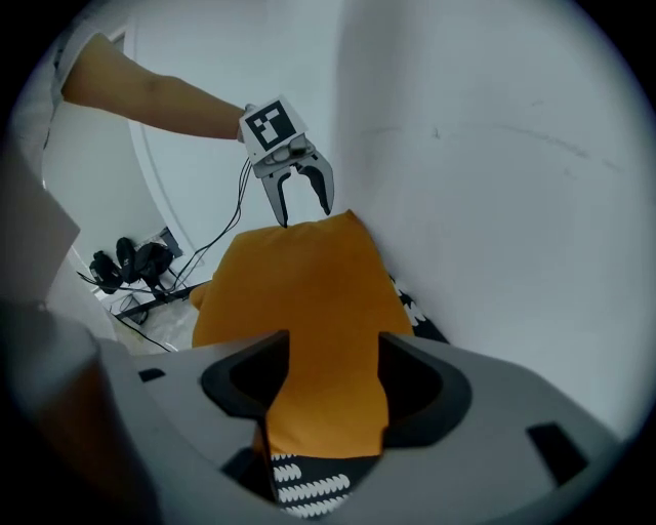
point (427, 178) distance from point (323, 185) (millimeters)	171
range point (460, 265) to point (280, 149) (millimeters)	310
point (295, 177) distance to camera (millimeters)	928
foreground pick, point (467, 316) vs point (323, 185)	point (467, 316)
